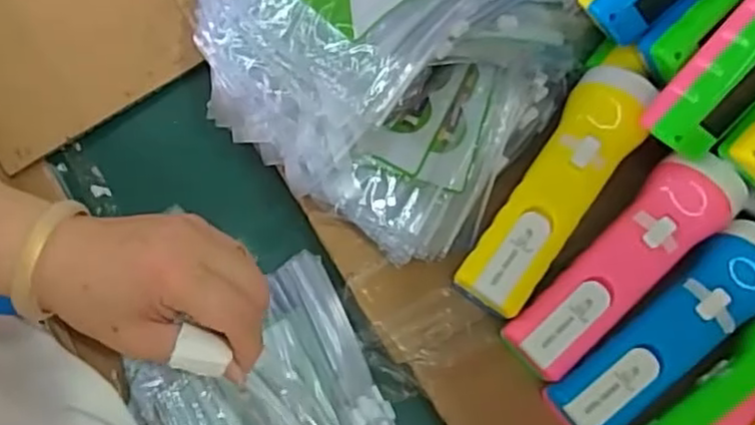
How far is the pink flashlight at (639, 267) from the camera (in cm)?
39.7
